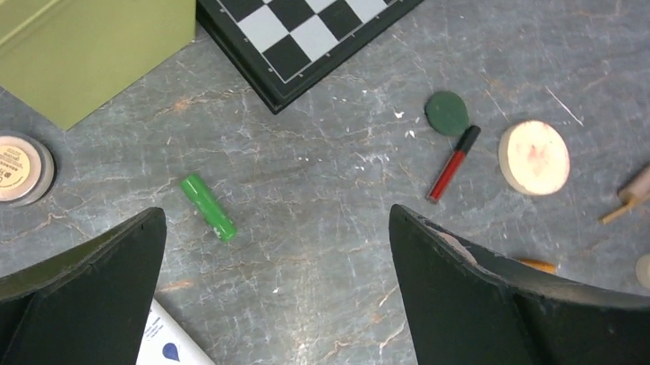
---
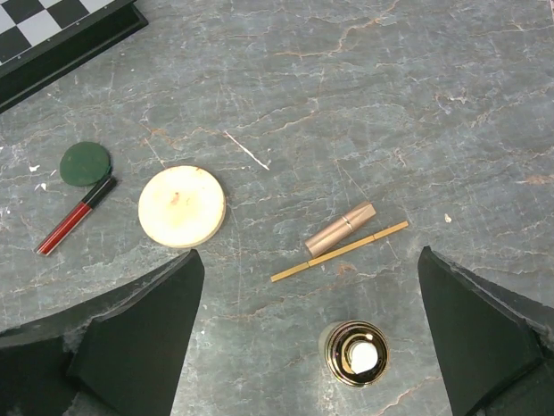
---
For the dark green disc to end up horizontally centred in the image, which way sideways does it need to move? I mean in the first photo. Left.
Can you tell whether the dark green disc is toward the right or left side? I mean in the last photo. Left.
